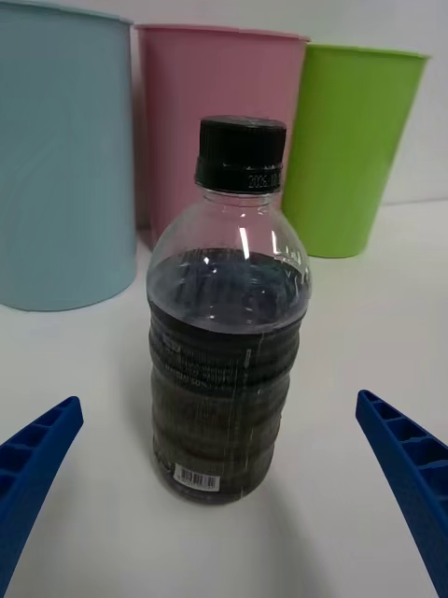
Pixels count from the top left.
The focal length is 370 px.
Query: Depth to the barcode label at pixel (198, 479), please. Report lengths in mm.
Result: 179
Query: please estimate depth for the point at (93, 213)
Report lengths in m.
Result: 0.31
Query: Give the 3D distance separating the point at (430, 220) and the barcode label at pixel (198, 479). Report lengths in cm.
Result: 62
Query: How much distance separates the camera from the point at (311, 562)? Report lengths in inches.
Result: 7
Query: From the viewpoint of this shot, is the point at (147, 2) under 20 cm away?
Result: no
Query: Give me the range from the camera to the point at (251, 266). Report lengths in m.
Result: 0.13
